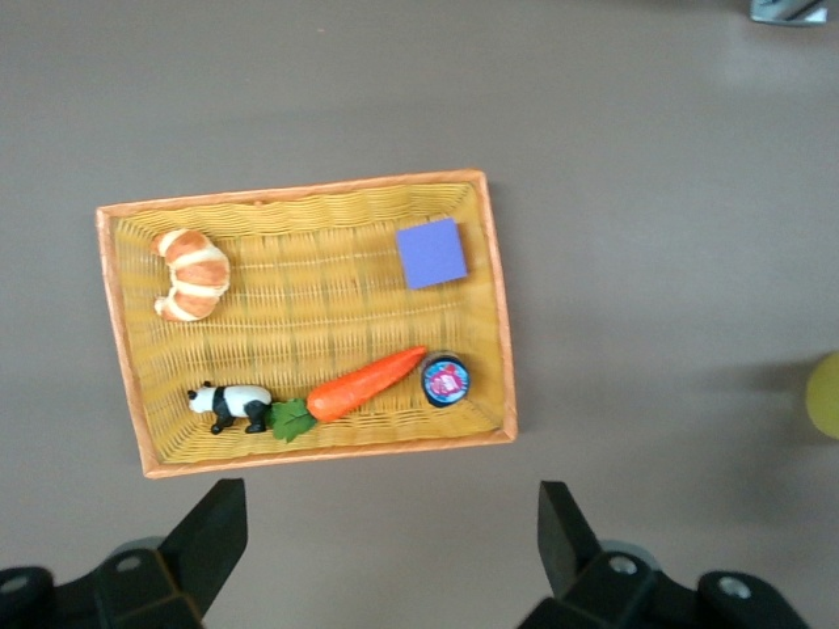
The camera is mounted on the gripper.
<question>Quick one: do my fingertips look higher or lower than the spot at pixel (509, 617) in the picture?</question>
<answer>higher</answer>
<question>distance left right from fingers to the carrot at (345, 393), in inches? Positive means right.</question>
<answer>-2.9</answer>
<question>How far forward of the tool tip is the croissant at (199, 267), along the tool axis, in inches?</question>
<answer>14.4</answer>
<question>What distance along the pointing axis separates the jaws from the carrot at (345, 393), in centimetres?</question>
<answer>38.1</answer>
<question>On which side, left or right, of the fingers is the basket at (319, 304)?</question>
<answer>left</answer>
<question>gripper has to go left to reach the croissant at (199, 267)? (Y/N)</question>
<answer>Y</answer>
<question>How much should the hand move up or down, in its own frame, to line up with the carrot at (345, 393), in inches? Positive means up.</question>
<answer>-2.0</answer>
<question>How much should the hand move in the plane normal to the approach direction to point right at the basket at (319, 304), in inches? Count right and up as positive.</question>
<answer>-4.3, 1.7</answer>
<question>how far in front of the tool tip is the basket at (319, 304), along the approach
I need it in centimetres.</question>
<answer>41.5</answer>
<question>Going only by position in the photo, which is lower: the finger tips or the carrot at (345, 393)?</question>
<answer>the finger tips</answer>
